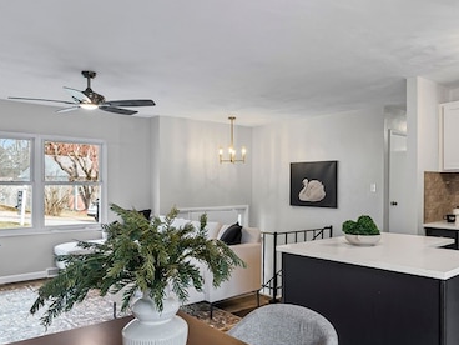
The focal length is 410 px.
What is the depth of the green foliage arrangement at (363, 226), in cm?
267.6
